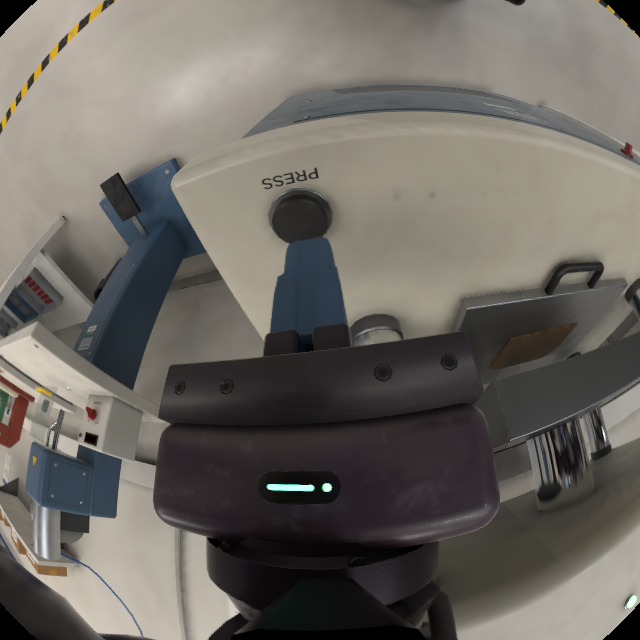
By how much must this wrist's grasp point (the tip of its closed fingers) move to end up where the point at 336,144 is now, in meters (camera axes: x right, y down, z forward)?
(0.013, -0.083, 0.006)

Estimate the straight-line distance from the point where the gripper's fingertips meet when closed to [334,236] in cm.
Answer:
7.7

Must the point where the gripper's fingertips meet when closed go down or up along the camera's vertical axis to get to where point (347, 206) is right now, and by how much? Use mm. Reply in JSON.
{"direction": "up", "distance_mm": 55}

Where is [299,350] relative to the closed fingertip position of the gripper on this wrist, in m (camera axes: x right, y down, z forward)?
(-0.004, 0.036, -0.048)

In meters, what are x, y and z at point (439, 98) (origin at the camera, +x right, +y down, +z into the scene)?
(0.186, -0.344, 0.263)

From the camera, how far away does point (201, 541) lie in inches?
22.01

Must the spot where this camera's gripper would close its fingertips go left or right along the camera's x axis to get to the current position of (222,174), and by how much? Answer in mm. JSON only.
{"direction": "left", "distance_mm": 63}

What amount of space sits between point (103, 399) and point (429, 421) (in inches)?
29.42

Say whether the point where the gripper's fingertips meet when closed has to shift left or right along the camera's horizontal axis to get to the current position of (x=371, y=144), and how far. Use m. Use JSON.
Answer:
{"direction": "right", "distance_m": 0.035}

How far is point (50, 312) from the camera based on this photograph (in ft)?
3.741

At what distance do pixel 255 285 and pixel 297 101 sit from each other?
1.576ft

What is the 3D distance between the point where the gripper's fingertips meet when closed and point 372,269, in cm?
10.8

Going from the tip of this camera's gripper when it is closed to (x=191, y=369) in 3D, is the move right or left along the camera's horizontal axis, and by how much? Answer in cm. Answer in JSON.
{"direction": "left", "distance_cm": 3.9}

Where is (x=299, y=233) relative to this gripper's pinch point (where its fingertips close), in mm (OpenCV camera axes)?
(-12, -36, 48)

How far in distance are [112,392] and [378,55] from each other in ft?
4.233

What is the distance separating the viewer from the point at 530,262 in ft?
0.682

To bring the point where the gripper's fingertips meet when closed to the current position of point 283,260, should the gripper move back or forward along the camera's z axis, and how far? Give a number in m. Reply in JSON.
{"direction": "forward", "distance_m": 0.083}

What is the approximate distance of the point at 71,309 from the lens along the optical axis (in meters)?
1.136

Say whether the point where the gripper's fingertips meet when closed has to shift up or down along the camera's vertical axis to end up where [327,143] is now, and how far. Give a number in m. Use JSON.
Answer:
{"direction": "up", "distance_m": 0.084}

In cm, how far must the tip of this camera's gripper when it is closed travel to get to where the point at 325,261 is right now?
2.8
